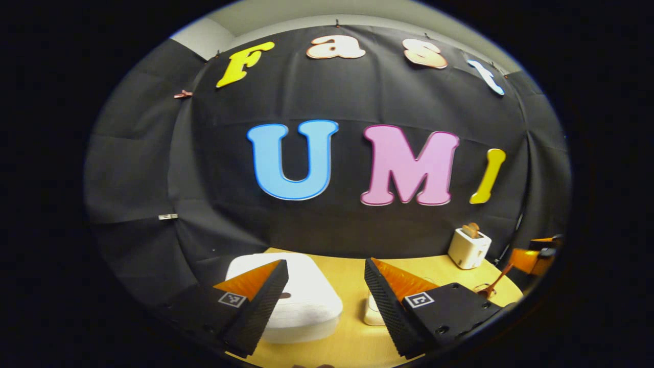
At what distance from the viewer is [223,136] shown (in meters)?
0.58

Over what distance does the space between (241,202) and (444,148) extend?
0.85 metres

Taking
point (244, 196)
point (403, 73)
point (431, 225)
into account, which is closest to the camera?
point (403, 73)

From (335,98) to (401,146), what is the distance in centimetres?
29.4

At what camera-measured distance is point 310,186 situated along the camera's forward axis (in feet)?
1.91

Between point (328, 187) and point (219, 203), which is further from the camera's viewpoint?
point (219, 203)

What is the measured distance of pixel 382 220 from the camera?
592 mm

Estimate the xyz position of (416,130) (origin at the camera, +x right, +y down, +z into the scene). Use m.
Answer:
(0.305, -0.229, 0.463)

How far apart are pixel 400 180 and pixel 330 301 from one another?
47.1 centimetres

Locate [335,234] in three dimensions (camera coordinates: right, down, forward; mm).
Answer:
(37, 210, 645)

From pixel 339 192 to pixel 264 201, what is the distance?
0.31m

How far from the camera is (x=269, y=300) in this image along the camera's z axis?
8.3 cm

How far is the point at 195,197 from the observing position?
2.061 ft

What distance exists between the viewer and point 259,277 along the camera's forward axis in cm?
10.1

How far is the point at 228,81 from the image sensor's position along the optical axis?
50.0cm

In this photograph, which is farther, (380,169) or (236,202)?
(236,202)

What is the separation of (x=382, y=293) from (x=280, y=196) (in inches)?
22.33

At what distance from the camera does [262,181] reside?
604 millimetres

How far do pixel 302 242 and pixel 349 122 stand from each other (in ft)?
1.91

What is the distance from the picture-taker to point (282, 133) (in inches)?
21.40

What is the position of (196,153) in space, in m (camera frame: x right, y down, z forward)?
(-0.656, -0.206, 0.618)

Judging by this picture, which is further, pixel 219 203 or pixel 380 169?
pixel 219 203

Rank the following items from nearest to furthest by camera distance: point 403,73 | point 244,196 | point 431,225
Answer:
point 403,73 < point 431,225 < point 244,196
